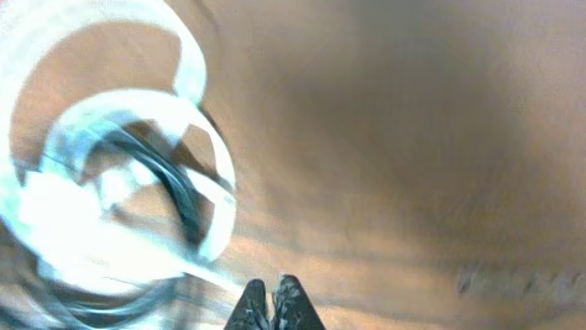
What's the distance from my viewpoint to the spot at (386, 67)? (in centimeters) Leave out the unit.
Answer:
25.6
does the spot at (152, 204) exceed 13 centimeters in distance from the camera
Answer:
yes
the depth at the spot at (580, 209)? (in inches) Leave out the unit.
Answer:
10.1
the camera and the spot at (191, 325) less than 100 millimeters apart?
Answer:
no
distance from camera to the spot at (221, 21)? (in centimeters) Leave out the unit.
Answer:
24.8
